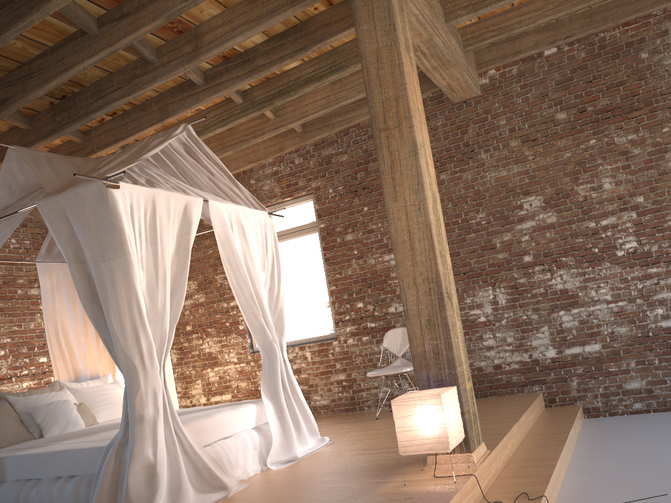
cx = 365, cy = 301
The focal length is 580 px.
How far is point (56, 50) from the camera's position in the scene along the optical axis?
14.6 ft

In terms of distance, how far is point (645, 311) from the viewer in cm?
547

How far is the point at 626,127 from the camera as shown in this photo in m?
5.51

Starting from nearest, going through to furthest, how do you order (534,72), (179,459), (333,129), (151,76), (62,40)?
(179,459) < (62,40) < (151,76) < (534,72) < (333,129)

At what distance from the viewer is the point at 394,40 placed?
145 inches

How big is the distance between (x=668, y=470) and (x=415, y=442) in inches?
69.3

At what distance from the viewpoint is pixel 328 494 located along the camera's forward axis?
342cm

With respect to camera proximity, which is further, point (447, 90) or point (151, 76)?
point (447, 90)

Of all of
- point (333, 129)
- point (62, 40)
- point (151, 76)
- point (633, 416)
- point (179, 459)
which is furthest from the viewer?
point (333, 129)

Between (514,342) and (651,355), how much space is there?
4.19 ft

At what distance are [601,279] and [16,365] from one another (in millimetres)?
6299

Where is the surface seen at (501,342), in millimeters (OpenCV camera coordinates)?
(1438, 426, 6047)

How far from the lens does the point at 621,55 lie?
552cm

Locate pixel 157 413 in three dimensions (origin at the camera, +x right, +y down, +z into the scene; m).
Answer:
(-1.26, 0.68, 3.52)

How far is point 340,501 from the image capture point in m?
3.23

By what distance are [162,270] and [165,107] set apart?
2.47m

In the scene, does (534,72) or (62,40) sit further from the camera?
(534,72)

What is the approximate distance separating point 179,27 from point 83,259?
213 centimetres

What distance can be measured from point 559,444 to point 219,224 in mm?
3061

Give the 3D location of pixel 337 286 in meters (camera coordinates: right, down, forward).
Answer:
(-0.32, -0.18, 6.84)

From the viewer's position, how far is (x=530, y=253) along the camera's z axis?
5902 millimetres

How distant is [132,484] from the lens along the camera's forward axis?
3.34 metres

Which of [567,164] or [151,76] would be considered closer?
[151,76]
